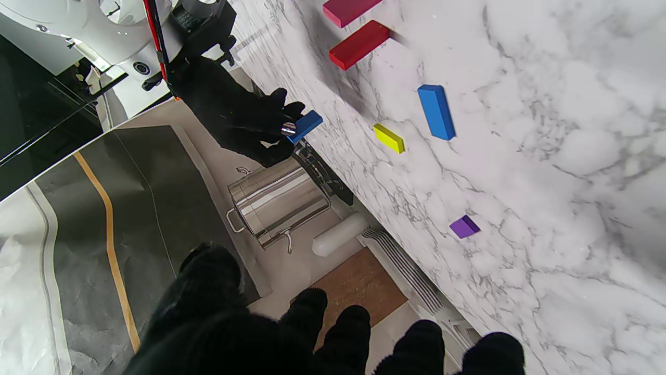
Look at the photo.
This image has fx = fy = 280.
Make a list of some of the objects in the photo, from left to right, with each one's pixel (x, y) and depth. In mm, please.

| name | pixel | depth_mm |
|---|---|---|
| stainless steel pot | [271, 202] | 855 |
| white cylinder | [328, 241] | 761 |
| brown wooden board | [361, 279] | 704 |
| red block | [373, 34] | 212 |
| yellow block | [390, 139] | 317 |
| purple block | [464, 227] | 304 |

